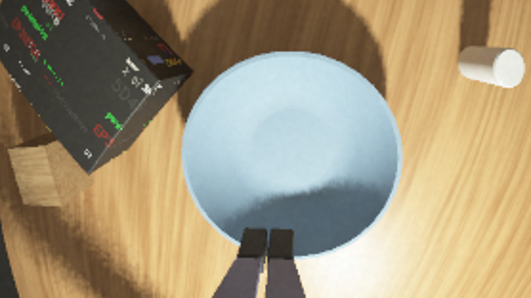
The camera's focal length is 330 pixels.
Prompt: The gripper must shift which way to line up with the box at [83, 54], left or right?
Response: Left.

Prompt: The gripper must shift which way to line up with the cylinder at [491, 65], left or right?
Response: Right.

Prompt: The gripper must shift which way to line up with the block at [46, 172], left or right?
Response: Left.

Prompt: The gripper must shift which way to line up with the point at [62, 234], left or right?
Response: Left.

Prompt: The block at [46, 172]: still ahead of the fingertips after they advance 0.04 m in the direction they face?
Response: Yes.

